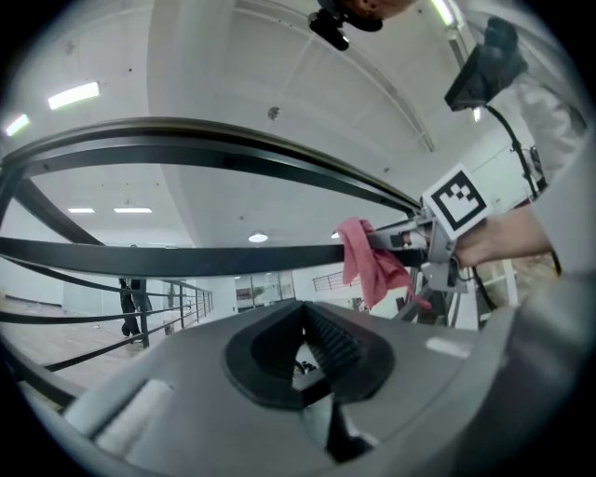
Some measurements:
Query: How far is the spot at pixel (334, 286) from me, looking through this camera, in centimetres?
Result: Measured from the camera, the spot at pixel (334, 286) is 645.4 centimetres away.
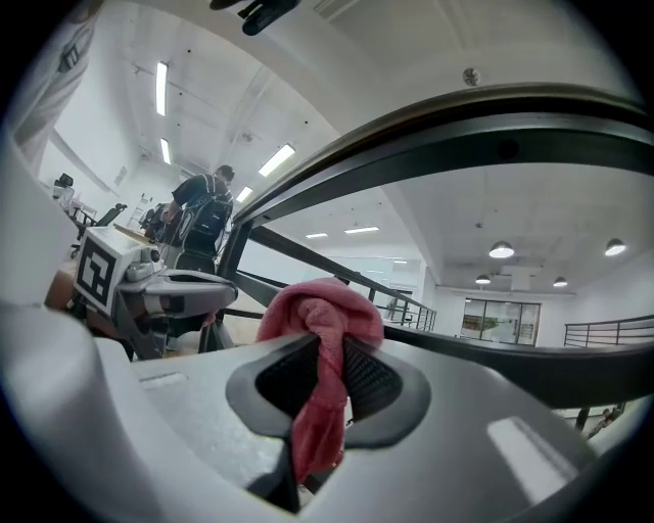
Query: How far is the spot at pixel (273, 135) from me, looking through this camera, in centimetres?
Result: Measured from the camera, the spot at pixel (273, 135) is 253.6 centimetres away.
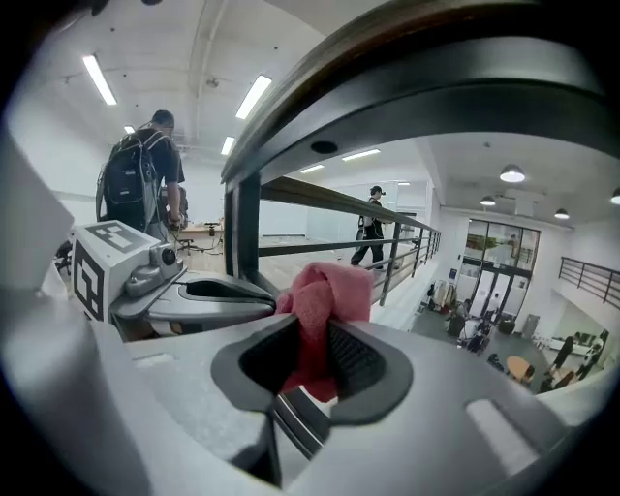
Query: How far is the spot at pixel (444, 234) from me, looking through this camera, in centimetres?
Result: Measured from the camera, the spot at pixel (444, 234) is 480.7 centimetres away.
